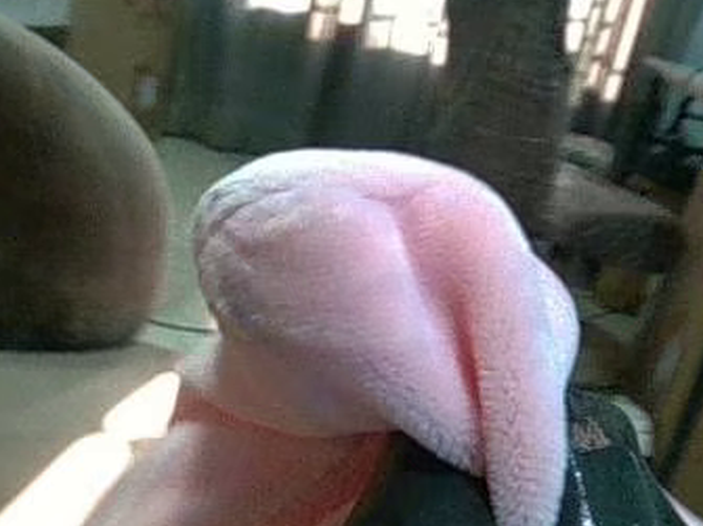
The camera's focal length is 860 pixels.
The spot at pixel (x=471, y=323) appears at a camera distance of 0.076 m.
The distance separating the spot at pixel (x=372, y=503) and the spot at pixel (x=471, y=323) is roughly 0.018 m.
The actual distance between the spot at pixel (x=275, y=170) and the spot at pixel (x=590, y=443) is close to 0.044 m.
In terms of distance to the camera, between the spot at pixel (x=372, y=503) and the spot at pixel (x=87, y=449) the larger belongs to the spot at pixel (x=87, y=449).
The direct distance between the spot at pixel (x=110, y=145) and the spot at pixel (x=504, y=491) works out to 0.770 m.
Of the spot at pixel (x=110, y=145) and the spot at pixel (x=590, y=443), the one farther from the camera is the spot at pixel (x=110, y=145).
